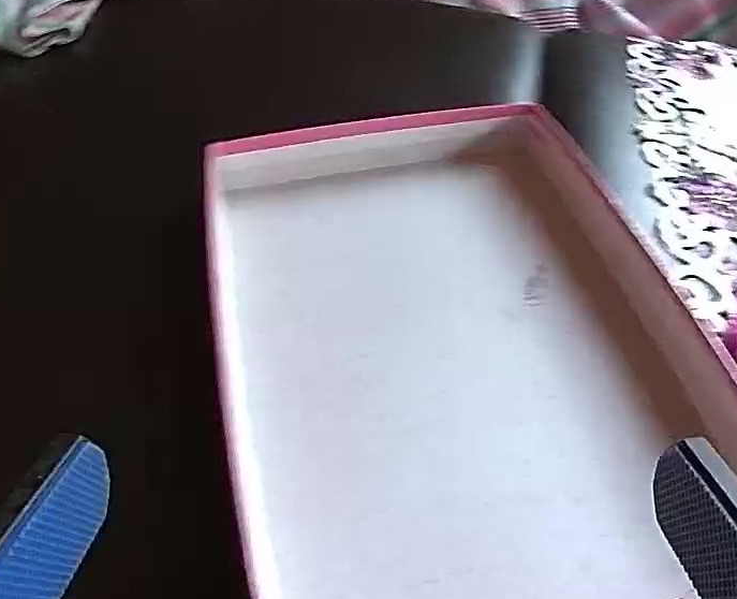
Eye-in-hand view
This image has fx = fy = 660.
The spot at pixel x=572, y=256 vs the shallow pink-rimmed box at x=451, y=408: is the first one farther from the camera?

Yes.

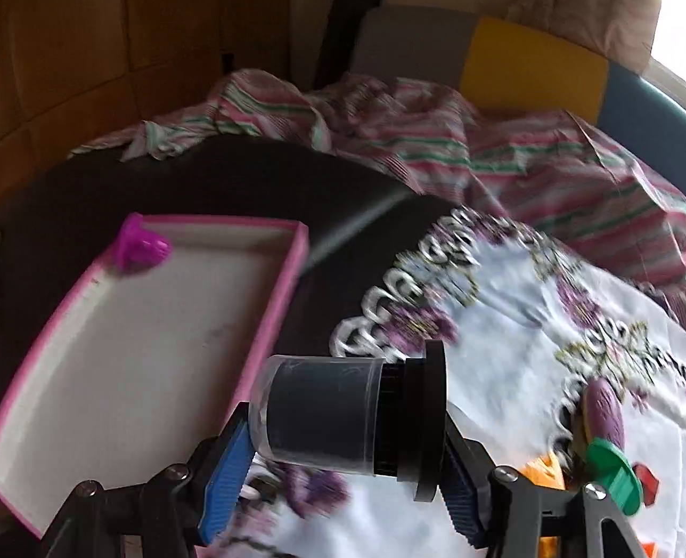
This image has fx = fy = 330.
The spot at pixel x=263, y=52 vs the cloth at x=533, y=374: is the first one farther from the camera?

Yes.

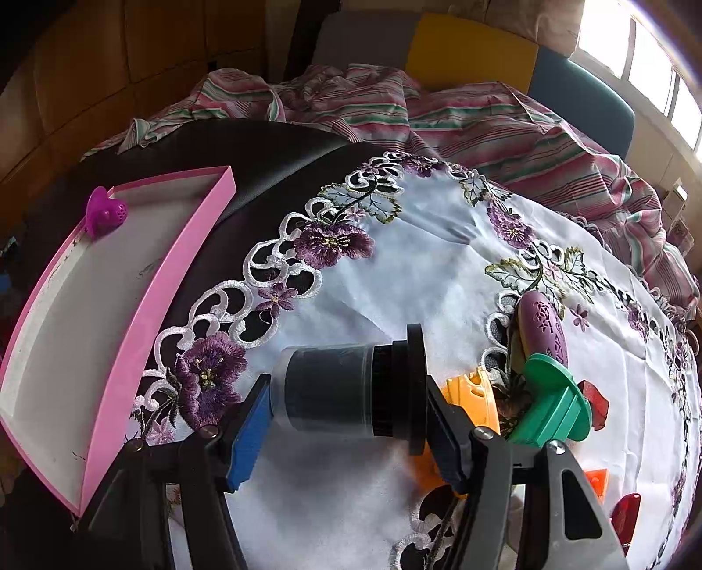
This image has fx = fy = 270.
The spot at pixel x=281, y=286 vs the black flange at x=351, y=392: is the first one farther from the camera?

Yes.

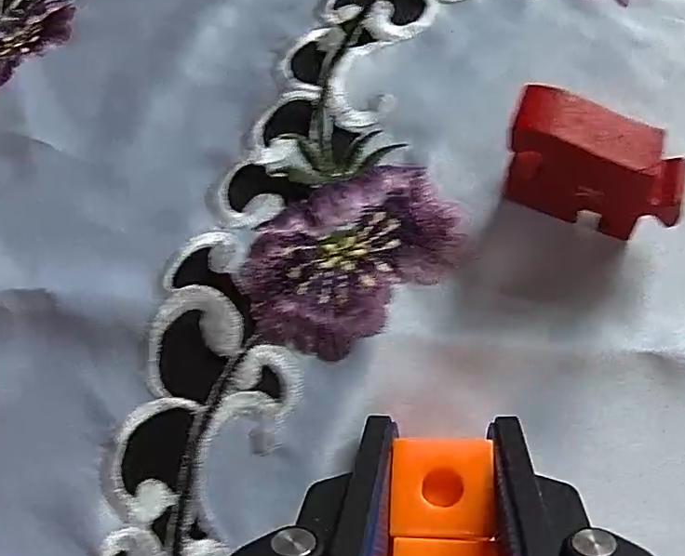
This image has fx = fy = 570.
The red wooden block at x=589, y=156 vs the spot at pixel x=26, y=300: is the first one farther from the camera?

No.

